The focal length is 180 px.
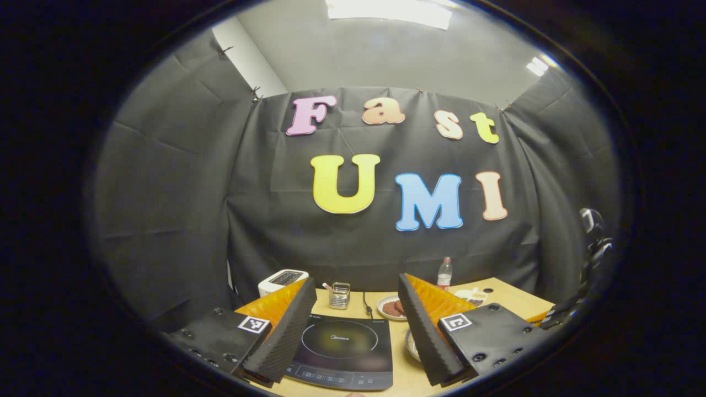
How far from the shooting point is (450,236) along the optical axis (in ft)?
2.555

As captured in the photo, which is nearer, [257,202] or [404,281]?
[404,281]

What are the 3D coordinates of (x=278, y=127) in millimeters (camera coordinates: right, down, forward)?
(-474, -539, 962)

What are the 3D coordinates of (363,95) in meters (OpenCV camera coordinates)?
(0.070, -0.828, 1.003)

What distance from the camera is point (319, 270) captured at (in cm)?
82.2

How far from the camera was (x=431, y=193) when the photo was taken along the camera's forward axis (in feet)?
2.729

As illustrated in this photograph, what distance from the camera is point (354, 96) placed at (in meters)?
1.006

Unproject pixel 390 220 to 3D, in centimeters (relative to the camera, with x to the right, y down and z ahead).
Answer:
(18.1, 10.3, 82.6)

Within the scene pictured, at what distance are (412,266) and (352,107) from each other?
1104mm

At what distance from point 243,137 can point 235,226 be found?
26.06 inches

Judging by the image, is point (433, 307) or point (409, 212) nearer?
point (433, 307)

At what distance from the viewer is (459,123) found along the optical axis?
89.7cm

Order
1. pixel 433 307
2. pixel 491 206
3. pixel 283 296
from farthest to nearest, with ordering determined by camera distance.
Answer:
pixel 491 206, pixel 283 296, pixel 433 307

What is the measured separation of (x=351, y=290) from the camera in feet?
2.655

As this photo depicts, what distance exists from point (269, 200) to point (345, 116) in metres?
0.713

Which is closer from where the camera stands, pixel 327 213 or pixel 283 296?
pixel 283 296

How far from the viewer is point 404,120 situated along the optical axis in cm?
92.4

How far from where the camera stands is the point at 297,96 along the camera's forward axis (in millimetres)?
1037

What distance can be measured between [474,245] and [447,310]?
2.995 ft

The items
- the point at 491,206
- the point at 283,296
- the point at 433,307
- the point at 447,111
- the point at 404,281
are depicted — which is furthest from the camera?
the point at 447,111

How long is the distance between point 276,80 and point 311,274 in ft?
8.872

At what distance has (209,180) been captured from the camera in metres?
0.710

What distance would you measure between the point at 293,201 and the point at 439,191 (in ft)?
2.458
